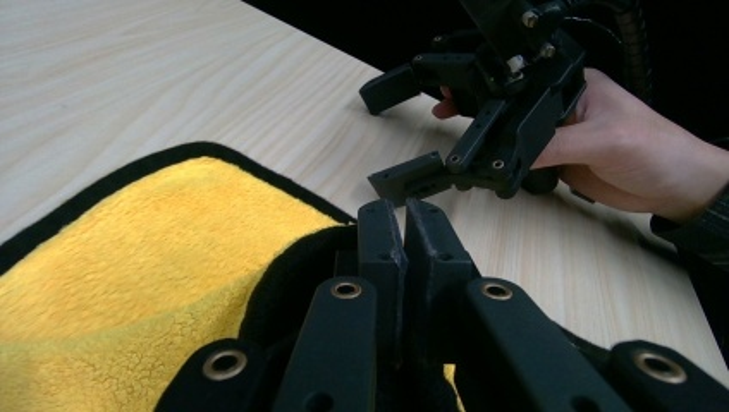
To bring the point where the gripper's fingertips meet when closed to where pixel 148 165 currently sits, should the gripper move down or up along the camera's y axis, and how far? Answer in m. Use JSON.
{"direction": "up", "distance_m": 0.027}

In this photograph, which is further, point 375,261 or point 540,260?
point 540,260

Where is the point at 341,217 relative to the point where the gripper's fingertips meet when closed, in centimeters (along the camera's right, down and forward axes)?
(-2.2, -0.2, 8.1)

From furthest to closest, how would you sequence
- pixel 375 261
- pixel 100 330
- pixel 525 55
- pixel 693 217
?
pixel 693 217, pixel 525 55, pixel 100 330, pixel 375 261

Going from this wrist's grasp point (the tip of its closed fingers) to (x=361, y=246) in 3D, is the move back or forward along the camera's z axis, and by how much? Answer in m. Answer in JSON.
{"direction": "back", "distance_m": 0.027}

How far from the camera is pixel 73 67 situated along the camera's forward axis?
214 millimetres

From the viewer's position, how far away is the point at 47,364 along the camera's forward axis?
0.112 meters

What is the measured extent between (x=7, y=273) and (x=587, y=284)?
277mm

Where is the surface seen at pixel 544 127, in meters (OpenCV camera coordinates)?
(0.091, -0.040, 0.188)

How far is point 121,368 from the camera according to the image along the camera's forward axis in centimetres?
11.8

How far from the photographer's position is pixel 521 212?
256 millimetres

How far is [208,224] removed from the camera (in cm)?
16.5

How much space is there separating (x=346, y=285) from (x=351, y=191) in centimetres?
14.6

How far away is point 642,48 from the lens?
0.204 m

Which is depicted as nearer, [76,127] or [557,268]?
[76,127]

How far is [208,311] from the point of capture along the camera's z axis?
139 millimetres

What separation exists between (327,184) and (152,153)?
0.295 feet

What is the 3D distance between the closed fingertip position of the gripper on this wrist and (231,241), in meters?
0.084

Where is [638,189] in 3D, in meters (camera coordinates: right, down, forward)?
(0.163, -0.010, 0.221)

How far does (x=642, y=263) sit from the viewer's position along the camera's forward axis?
0.260 metres

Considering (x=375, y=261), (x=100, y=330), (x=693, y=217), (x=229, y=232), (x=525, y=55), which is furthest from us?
(x=693, y=217)

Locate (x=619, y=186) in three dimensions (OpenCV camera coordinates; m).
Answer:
(0.155, -0.012, 0.225)

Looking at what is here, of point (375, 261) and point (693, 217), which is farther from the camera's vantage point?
point (693, 217)

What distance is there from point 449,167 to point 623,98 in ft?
0.393

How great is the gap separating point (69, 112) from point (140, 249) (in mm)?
100

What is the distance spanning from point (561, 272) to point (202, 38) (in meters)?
0.301

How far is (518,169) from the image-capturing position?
0.588 ft
